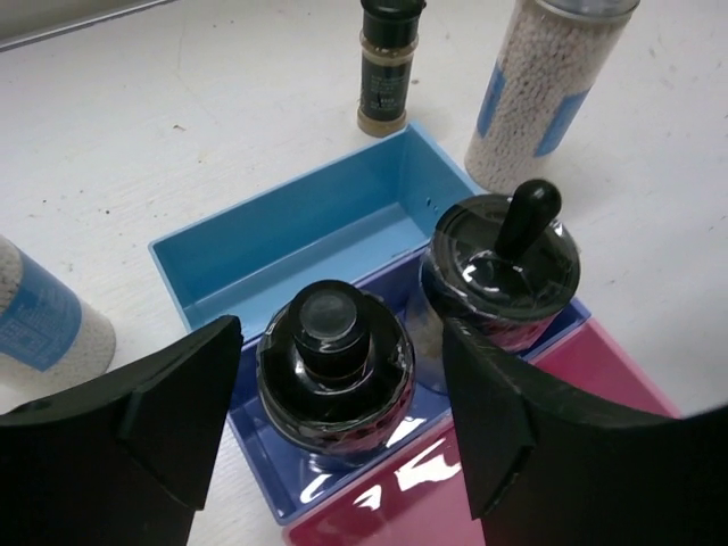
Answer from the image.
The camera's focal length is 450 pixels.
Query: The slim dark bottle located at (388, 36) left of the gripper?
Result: No
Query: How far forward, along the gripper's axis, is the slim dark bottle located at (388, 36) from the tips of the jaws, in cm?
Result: The approach-axis offset between the TCP and the slim dark bottle located at (388, 36) is 22.0 cm.
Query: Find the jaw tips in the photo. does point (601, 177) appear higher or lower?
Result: Point (601, 177) is higher in the photo.
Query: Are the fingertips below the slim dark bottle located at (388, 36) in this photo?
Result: Yes.
